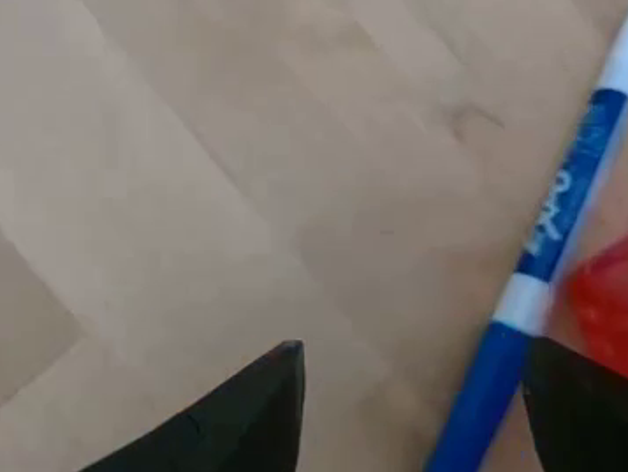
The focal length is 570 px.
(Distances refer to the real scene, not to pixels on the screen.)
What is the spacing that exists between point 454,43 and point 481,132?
2.3 cm

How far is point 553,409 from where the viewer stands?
8.8 cm

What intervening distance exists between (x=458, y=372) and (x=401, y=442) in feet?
0.067

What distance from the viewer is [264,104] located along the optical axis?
136mm

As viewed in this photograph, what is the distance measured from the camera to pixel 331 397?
0.126m

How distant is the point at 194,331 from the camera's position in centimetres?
12.8

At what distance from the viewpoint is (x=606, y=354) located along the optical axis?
120mm

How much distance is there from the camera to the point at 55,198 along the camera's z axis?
0.132 metres

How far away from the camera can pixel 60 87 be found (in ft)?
0.446

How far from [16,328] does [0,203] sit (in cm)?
2.8

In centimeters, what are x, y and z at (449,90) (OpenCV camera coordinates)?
(3.3, -3.5, 13.6)

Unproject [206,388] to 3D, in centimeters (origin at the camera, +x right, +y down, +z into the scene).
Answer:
(-2.4, 3.4, 12.6)

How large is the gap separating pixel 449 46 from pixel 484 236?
0.047m

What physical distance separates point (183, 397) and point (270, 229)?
0.042m

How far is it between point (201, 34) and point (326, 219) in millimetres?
53

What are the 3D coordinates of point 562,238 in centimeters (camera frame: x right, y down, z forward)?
(5.6, 0.1, 12.5)

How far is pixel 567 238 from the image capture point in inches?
4.92

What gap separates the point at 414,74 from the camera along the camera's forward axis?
0.137m
